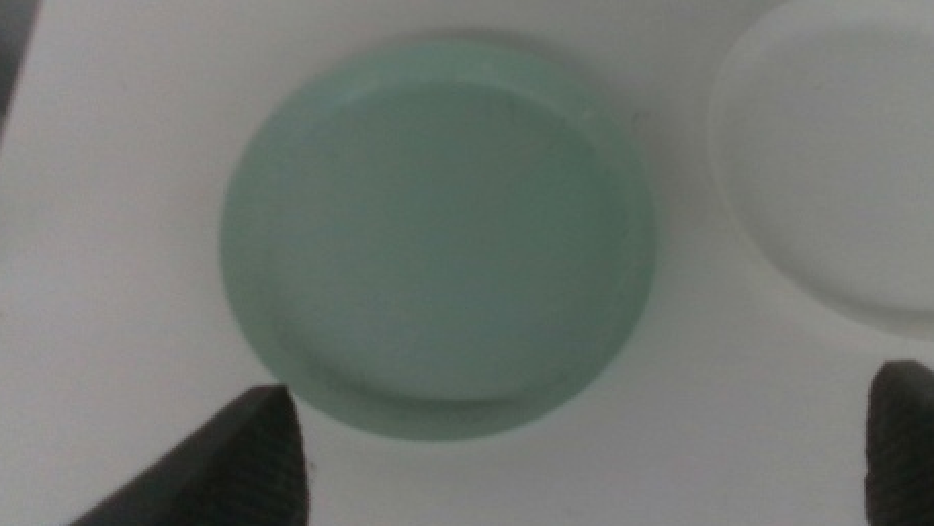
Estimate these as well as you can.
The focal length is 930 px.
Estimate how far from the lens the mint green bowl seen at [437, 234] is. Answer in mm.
424 mm
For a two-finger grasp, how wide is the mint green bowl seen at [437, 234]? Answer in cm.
19 cm
